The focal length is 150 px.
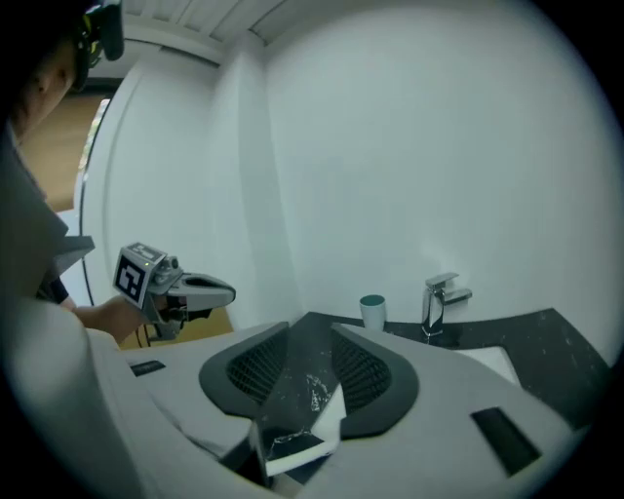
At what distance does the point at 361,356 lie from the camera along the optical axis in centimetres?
6.8

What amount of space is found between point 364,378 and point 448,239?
1.653ft

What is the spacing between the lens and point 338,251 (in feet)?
1.814

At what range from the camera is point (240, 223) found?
0.528 metres

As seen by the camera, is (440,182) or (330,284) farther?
(330,284)

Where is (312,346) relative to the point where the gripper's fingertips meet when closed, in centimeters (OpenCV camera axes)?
(0.9, 29.3, 36.2)

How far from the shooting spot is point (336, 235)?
1.788 feet

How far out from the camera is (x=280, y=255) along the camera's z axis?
614 mm

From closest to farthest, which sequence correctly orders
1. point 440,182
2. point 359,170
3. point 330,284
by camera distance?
point 440,182 → point 359,170 → point 330,284

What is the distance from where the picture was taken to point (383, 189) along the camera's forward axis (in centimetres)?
43.7

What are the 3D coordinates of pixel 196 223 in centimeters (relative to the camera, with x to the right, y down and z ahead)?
(-62.7, -14.0, 67.7)

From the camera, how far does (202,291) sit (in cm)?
17.8

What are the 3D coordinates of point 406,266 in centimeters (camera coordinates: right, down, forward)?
(31.5, 5.8, 44.2)

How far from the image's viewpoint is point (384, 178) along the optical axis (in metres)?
0.428

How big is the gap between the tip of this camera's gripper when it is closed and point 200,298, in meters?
0.167

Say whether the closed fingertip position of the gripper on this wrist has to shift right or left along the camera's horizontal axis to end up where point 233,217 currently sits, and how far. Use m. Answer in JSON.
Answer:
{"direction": "left", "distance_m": 0.310}

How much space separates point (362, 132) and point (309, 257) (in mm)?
526

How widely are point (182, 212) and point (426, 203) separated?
3.518 feet

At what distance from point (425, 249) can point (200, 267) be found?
101.2cm

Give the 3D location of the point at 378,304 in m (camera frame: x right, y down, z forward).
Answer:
(0.225, 0.186, 0.454)

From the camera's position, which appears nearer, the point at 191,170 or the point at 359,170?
the point at 359,170

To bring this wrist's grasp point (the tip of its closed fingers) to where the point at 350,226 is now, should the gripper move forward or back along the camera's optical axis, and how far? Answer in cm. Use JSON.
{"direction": "forward", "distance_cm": 40.8}

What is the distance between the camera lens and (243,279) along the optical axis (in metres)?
0.577

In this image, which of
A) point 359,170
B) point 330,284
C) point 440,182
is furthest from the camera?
point 330,284

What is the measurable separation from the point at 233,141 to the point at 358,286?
783 mm

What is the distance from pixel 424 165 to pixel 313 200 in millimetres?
410

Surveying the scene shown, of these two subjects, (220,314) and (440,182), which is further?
(220,314)
